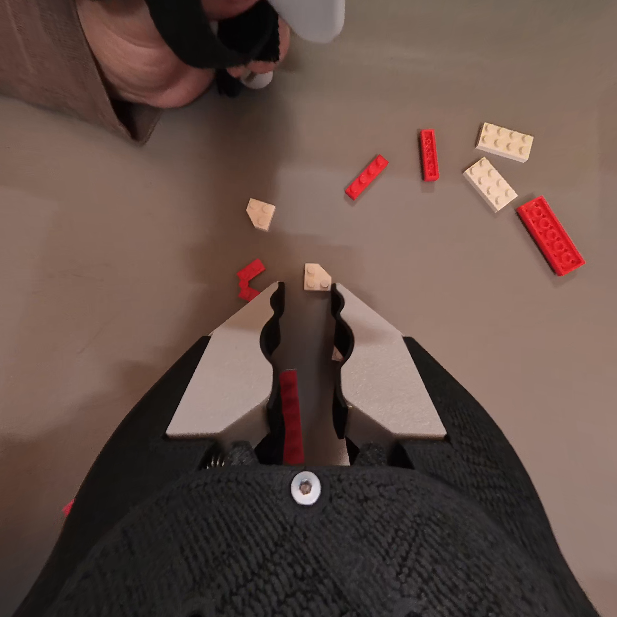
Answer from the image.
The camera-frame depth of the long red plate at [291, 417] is 14.0 centimetres.
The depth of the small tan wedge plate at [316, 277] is 15.5 centimetres.
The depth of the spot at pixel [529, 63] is 17.2 centimetres.
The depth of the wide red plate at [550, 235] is 15.8 centimetres.
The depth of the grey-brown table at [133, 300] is 15.4 centimetres.
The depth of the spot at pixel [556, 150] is 16.6 centimetres.
